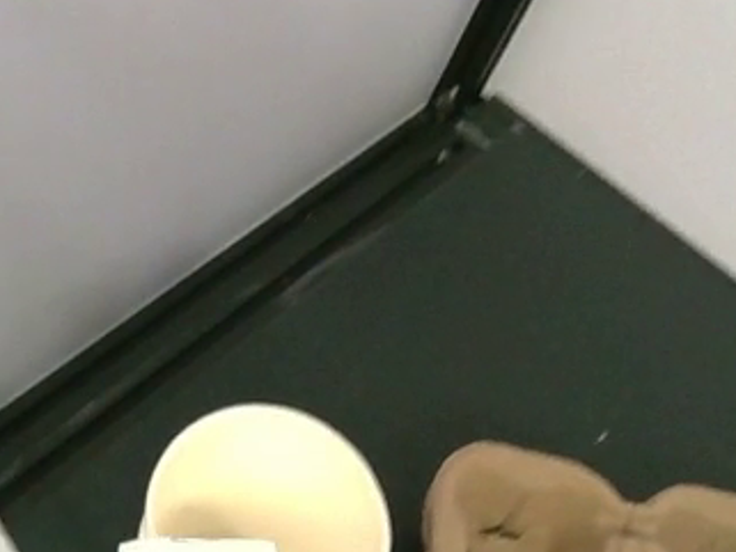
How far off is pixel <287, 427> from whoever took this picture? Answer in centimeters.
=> 34.4 cm
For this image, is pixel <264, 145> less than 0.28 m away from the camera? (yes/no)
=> no
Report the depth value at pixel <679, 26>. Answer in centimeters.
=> 64.5 cm
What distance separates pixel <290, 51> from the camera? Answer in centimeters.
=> 49.7 cm
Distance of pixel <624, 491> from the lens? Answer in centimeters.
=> 55.0 cm
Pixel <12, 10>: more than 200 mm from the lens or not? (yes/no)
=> yes
